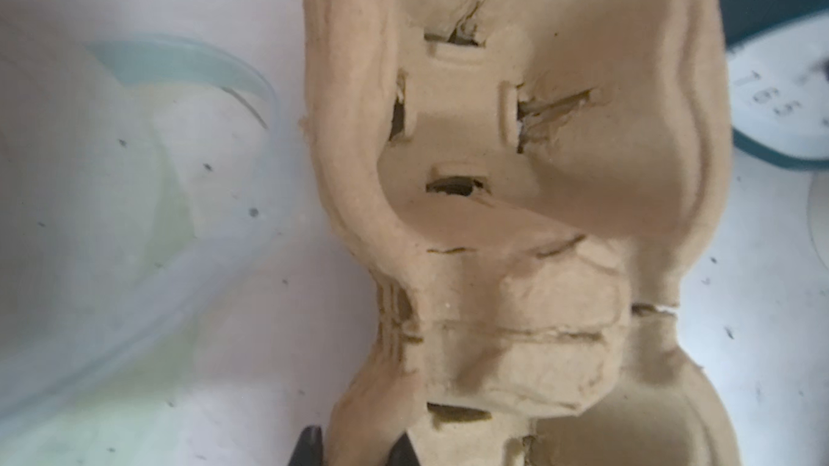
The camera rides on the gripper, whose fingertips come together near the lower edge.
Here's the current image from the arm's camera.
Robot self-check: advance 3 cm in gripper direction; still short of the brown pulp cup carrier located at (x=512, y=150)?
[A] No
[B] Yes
B
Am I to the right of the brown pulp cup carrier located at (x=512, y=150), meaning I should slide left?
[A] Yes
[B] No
B
